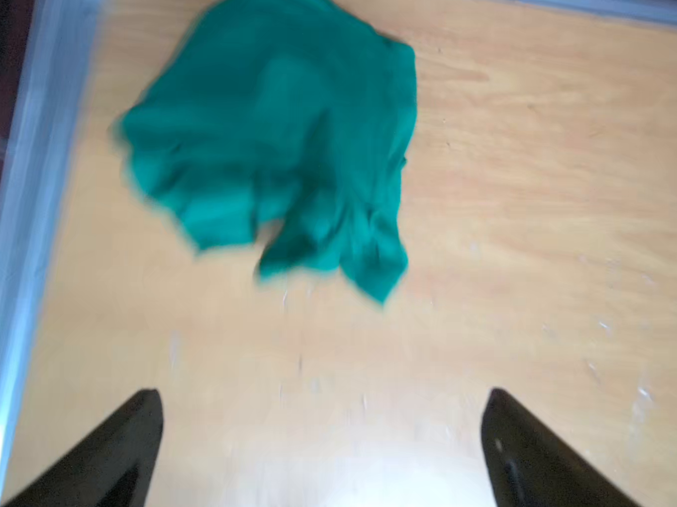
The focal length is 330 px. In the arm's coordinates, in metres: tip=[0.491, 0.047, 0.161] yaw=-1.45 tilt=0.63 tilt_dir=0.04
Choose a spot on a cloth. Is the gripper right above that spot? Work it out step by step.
Cloth: pixel (281, 132)
Going straight down, the gripper lands at: (292, 323)
Error right in the image ≈ -0.009 m
Error up in the image ≈ 0.131 m
Image right, in the arm's axes = (cos(yaw), sin(yaw)) = (cos(-1.45), sin(-1.45)) = (0.121, -0.993)
Image up, in the arm's axes = (-sin(yaw), cos(yaw)) = (0.993, 0.121)
Move = error right × image right + error up × image up = -0.009 × (0.121, -0.993) + 0.131 × (0.993, 0.121) = (0.129, 0.025) m
New position = tip + move = (0.491, 0.047) + (0.129, 0.025) = (0.620, 0.072) m
Length of the move = √(0.129² + 0.025²) = 0.131 m
Lined up (within 0.02 m)? 0.131 ≥ 0.02, so no
